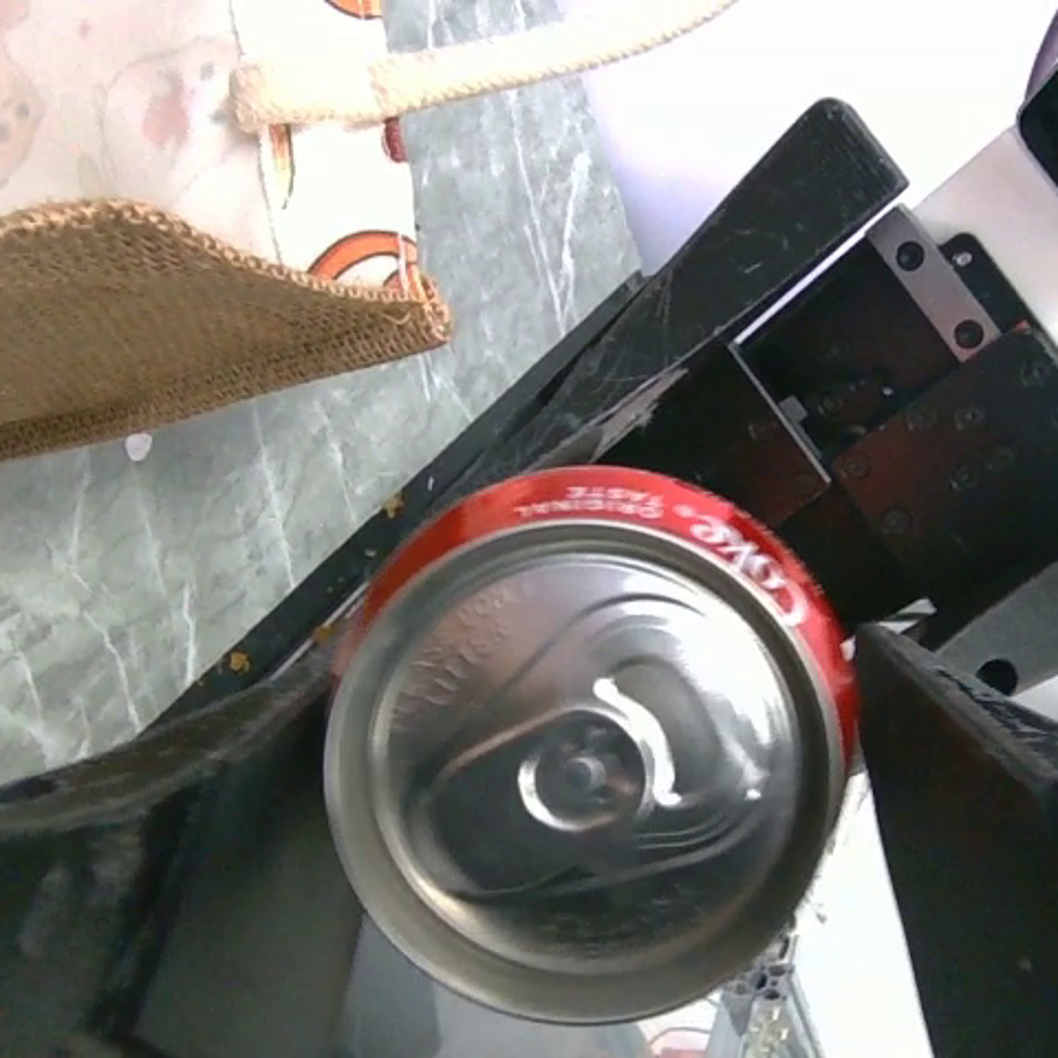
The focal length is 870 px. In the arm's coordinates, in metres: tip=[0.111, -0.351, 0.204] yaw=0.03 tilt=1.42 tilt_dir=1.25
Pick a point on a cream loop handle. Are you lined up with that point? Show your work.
Cream loop handle: at (320, 89)
Spot straight below the gripper: (9, 700)
Offset right in the picture: about -0.048 m (as if seen from straight overhead; perspective puts the point's pixel right of the landing spot)
Offset up in the picture: about 0.097 m
Picture right, in the arm's axes = (cos(yaw), sin(yaw)) = (cos(0.03), sin(0.03)) = (1.000, 0.030)
Picture up, in the arm's axes = (-sin(yaw), cos(yaw)) = (-0.030, 1.000)
Move = offset right * picture right + offset up * picture up = -0.048 * (1.000, 0.030) + 0.097 * (-0.030, 1.000) = (-0.051, 0.096) m
Target = tip + move = (0.111, -0.351) + (-0.051, 0.096) = (0.060, -0.255) m
Distance to move = sqrt((-0.051)^2 + 0.096^2) = 0.109 m
Lined up (within 0.02 m)? 0.109 >= 0.02, so no
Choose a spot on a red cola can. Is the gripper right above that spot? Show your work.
Red cola can: at (594, 726)
Spot straight below the gripper: (9, 700)
Offset right in the picture: about -0.044 m (as if seen from straight overhead; perspective puts the point's pixel right of the landing spot)
Offset up in the picture: about -0.019 m
Picture right, in the arm's axes = (cos(yaw), sin(yaw)) = (cos(0.03), sin(0.03)) = (1.000, 0.030)
Picture up, in the arm's axes = (-sin(yaw), cos(yaw)) = (-0.030, 1.000)
Move = offset right * picture right + offset up * picture up = -0.044 * (1.000, 0.030) + (-0.019) * (-0.030, 1.000) = (-0.043, -0.020) m
Target = tip + move = (0.111, -0.351) + (-0.043, -0.020) = (0.068, -0.371) m
Distance to move = sqrt((-0.043)^2 + (-0.020)^2) = 0.047 m
Lined up (within 0.02 m)? 0.047 >= 0.02, so no
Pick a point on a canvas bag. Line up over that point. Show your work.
Canvas bag: at (84, 287)
Spot straight below the gripper: (9, 700)
Offset right in the picture: about -0.075 m (as if seen from straight overhead; perspective puts the point's pixel right of the landing spot)
Offset up in the picture: about 0.041 m
Picture right, in the arm's axes = (cos(yaw), sin(yaw)) = (cos(0.03), sin(0.03)) = (1.000, 0.030)
Picture up, in the arm's axes = (-sin(yaw), cos(yaw)) = (-0.030, 1.000)
Move = offset right * picture right + offset up * picture up = -0.075 * (1.000, 0.030) + 0.041 * (-0.030, 1.000) = (-0.076, 0.039) m
Target = tip + move = (0.111, -0.351) + (-0.076, 0.039) = (0.035, -0.312) m
Distance to move = sqrt((-0.076)^2 + 0.039^2) = 0.085 m
Lined up before the move (within 0.02 m)? 0.085 >= 0.02, so no
